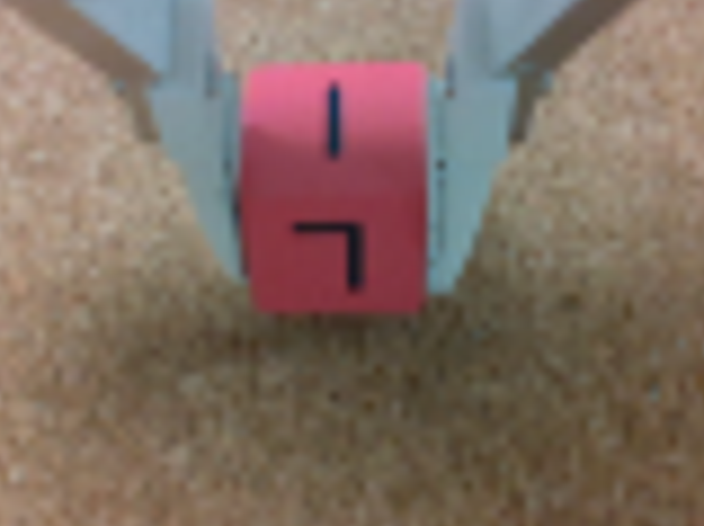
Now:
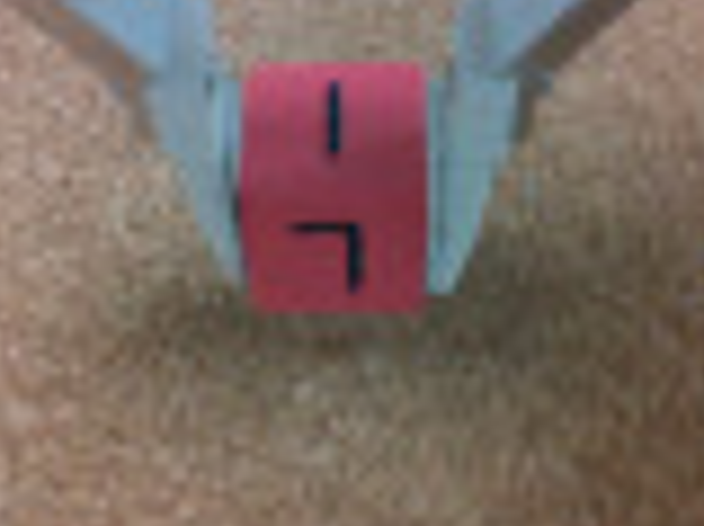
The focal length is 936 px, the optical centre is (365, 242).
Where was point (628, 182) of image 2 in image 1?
[635, 242]
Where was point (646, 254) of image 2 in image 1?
[621, 323]
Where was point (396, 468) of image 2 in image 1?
[247, 480]
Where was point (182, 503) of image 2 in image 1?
[18, 454]
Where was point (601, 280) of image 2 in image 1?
[558, 340]
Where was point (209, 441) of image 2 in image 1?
[74, 399]
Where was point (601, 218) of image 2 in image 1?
[587, 273]
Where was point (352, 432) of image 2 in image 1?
[218, 429]
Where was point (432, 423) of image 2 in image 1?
[305, 443]
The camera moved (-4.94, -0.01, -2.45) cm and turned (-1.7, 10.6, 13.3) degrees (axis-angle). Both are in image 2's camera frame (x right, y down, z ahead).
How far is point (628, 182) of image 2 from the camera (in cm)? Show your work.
Same point in image 1: (635, 242)
Lens distortion: small
Without the rotation = (635, 242) rotated by (1.7, -10.6, -13.3) degrees = (447, 174)
Disparity in x = 447 - 628 = -181 px
Pixels from centre = 447 - 365 = 82 px
Depth = (focal length × move right - pixels from centre × move ahead) / disparity = (936 × (-4.94) - 82 × (-2.45)) / (-181) = (-4623.84 - (-200.9)) / (-181) = -4422.94 / (-181) = 24.4 cm
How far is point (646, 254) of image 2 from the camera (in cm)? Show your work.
Same point in image 1: (621, 323)
Lens distortion: small
Without the rotation = (621, 323) rotated by (1.7, -10.6, -13.3) degrees = (451, 254)
Disparity in x = 451 - 646 = -195 px
Pixels from centre = 451 - 365 = 86 px
Depth = (focal length × move right - pixels from centre × move ahead) / disparity = (936 × (-4.94) - 86 × (-2.45)) / (-195) = (-4623.84 - (-210.7)) / (-195) = -4413.14 / (-195) = 22.6 cm
